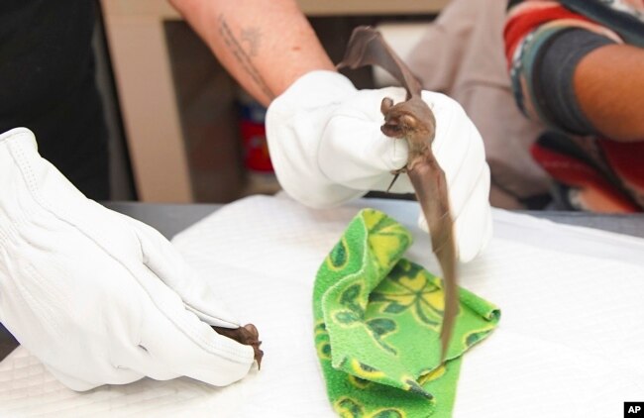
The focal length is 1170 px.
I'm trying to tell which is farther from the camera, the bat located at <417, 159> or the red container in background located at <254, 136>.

The red container in background

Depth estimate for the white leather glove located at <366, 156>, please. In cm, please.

83.4 cm

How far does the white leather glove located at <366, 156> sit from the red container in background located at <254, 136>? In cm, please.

93.0 cm

